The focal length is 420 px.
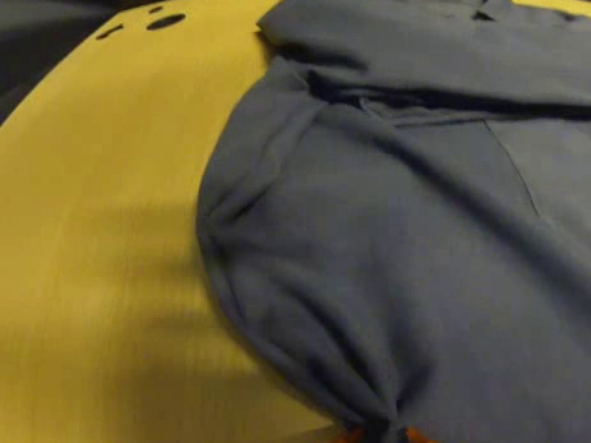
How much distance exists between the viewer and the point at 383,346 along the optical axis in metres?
0.156

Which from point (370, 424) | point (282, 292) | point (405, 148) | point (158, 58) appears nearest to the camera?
point (370, 424)

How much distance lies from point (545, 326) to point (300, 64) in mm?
254

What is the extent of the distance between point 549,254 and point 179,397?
0.187 meters

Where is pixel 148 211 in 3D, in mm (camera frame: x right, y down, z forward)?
(-90, -8, 239)

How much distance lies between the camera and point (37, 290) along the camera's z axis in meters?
0.215

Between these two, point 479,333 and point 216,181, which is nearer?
point 479,333

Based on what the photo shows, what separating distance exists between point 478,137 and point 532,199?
6.4cm

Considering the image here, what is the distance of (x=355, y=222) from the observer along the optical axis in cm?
20.1

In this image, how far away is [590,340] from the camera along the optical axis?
13.8 cm

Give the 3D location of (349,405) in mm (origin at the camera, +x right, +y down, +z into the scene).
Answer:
(18, 80, 141)

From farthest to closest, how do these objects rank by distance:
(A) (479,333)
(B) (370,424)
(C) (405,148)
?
(C) (405,148)
(A) (479,333)
(B) (370,424)

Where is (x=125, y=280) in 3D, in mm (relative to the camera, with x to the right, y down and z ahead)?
(-94, 33, 208)

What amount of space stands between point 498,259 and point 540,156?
9.9 cm

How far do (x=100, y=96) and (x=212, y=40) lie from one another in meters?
0.136

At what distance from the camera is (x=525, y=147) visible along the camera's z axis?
0.227 m

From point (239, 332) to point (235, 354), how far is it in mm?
11

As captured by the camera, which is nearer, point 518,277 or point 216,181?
point 518,277

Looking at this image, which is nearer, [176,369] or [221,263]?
[176,369]

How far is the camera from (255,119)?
266 millimetres

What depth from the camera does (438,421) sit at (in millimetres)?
131

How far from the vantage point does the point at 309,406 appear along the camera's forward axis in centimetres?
14.8

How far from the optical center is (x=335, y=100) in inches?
10.36
